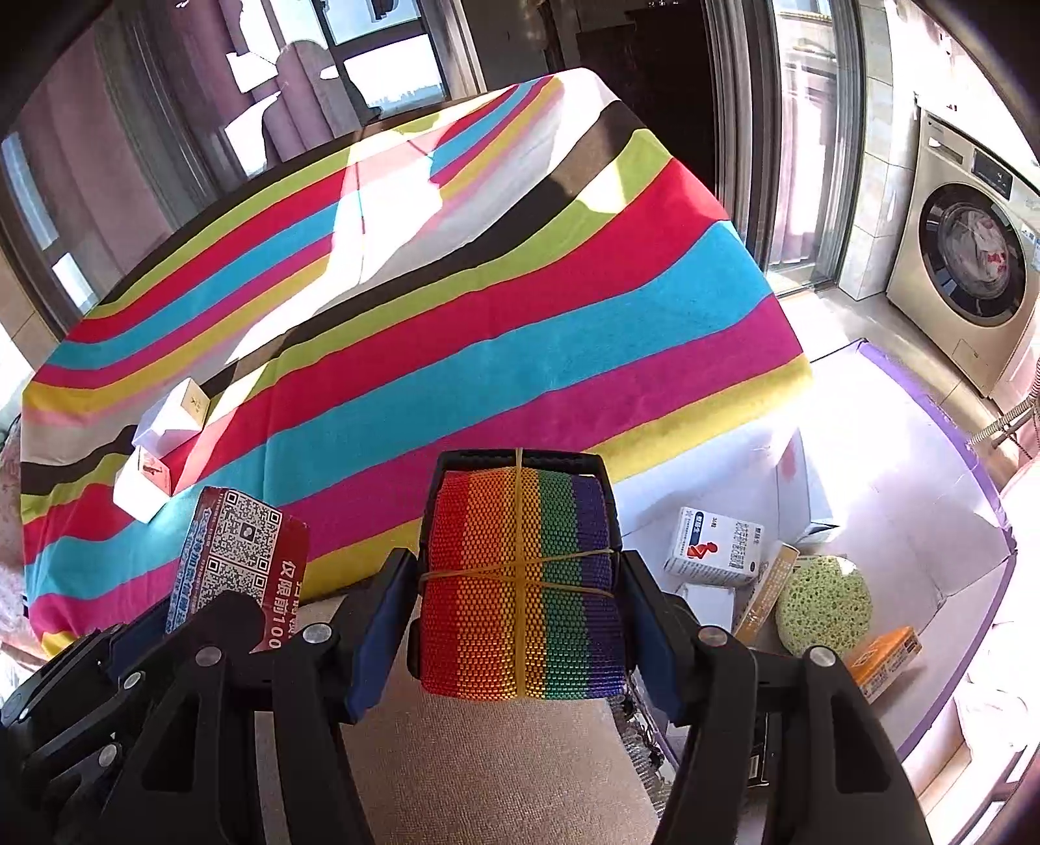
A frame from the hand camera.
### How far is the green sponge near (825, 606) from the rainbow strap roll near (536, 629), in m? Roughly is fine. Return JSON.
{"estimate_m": 0.24}

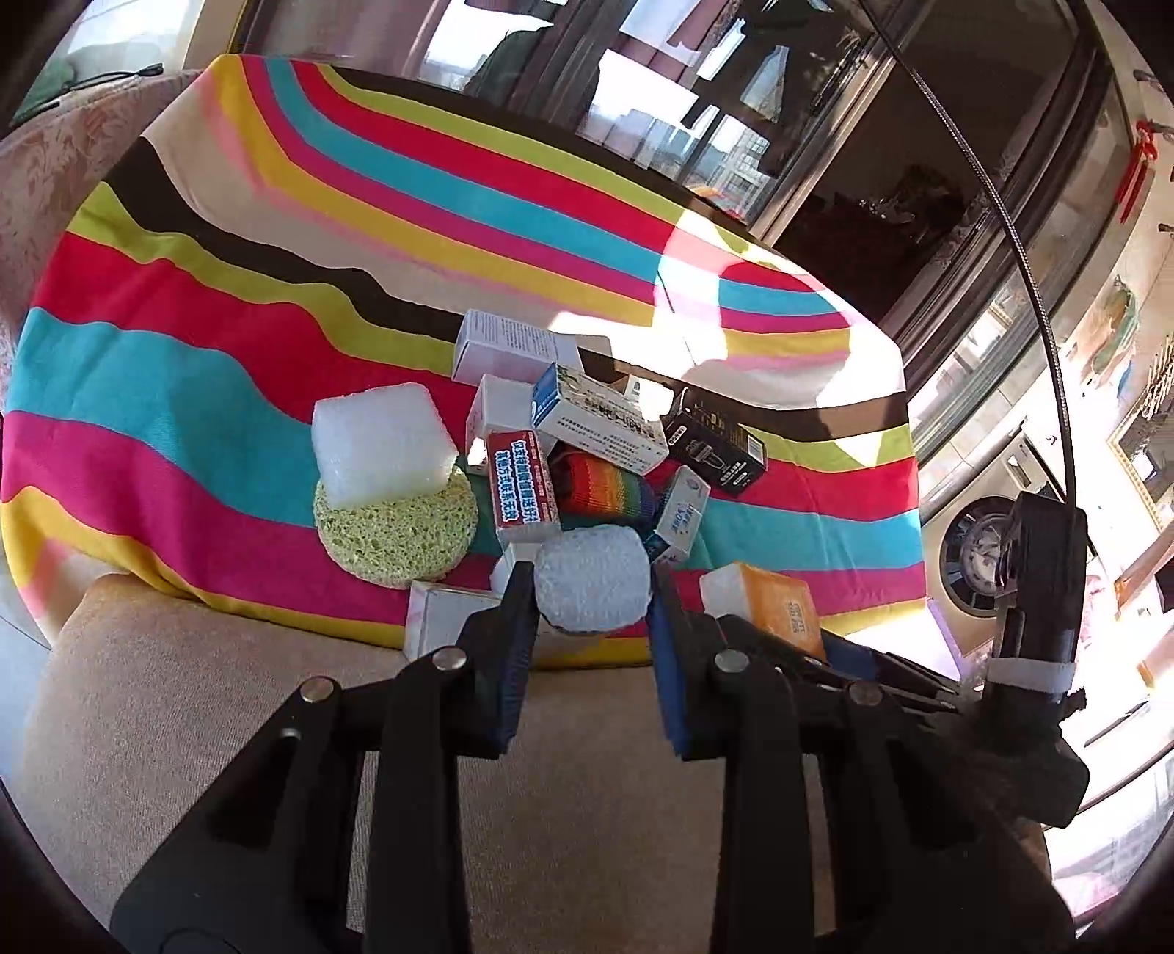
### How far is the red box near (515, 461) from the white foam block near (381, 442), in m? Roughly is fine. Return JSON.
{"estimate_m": 0.06}

